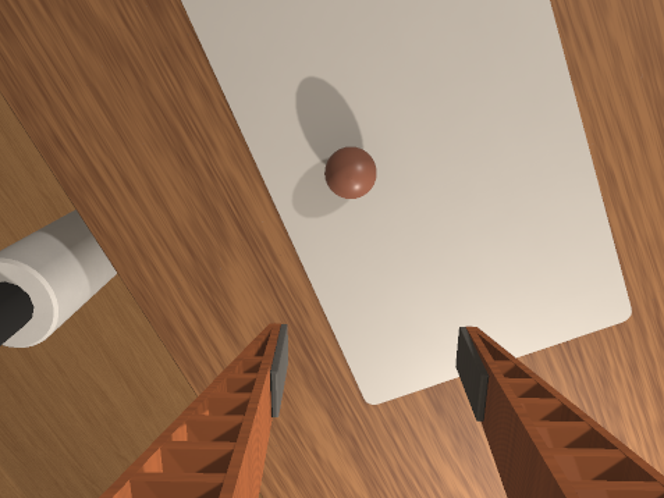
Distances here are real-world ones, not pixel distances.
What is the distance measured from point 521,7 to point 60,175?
1.340 ft

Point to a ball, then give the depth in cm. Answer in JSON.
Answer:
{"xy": [350, 173], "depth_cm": 42.8}

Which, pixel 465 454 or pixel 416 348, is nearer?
pixel 416 348

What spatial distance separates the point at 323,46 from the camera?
0.438m

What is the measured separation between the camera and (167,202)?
0.487 meters

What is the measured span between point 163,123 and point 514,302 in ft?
1.151

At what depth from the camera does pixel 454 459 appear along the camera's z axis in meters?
0.568

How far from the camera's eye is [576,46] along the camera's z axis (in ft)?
1.429

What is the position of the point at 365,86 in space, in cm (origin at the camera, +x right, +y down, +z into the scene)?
(2.7, -13.3, 44.8)

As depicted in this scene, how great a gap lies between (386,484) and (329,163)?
35.4cm

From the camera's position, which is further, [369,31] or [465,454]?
[465,454]

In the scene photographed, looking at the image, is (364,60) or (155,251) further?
(155,251)

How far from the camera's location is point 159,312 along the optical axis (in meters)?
0.522

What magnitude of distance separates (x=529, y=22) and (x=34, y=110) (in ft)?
1.353

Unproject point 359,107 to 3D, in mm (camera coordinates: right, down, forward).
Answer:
(23, -117, 453)

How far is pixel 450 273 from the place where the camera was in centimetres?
49.9

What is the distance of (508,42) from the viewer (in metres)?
0.434

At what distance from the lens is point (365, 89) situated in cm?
44.8
